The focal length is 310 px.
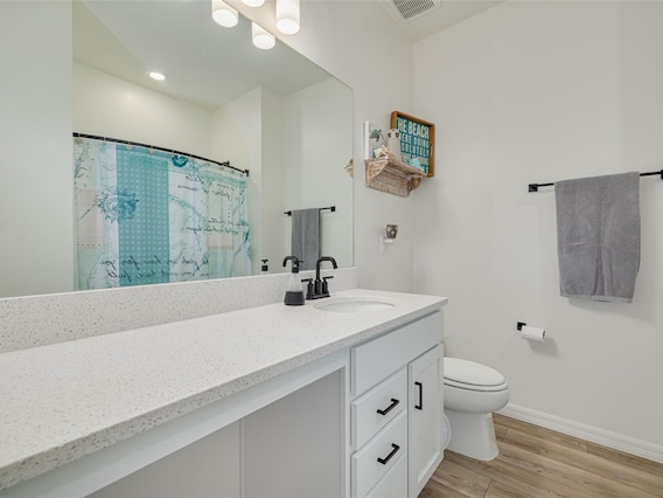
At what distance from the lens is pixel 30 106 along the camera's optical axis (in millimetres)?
823

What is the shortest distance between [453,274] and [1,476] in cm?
225

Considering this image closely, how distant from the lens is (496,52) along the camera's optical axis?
6.70 feet

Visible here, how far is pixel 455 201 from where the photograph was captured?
2.22m

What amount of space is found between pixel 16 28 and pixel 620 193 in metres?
2.46

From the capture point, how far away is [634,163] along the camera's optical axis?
1.58m

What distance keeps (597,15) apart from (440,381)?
2.22 metres

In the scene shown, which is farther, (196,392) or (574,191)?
(574,191)

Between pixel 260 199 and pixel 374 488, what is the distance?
46.0 inches

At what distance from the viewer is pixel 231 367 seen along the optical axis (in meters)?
0.65

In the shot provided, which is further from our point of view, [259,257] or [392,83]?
[392,83]

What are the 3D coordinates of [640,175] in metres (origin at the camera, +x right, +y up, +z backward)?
(1.64, 0.39, -1.55)

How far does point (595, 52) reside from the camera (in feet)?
5.56

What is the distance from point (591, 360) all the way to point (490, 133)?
5.05ft

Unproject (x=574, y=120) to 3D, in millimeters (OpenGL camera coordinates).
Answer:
(1457, 763, -1764)

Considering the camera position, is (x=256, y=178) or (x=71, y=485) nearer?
(x=71, y=485)

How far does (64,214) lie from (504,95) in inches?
94.5

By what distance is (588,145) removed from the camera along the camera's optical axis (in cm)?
172

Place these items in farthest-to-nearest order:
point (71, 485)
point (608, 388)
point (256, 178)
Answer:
point (608, 388), point (256, 178), point (71, 485)

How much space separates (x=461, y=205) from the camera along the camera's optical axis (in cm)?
219

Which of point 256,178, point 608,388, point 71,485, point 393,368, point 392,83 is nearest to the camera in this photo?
point 71,485

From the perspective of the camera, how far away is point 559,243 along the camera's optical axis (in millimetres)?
1743

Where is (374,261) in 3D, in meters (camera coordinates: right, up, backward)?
(0.29, -0.08, -2.04)
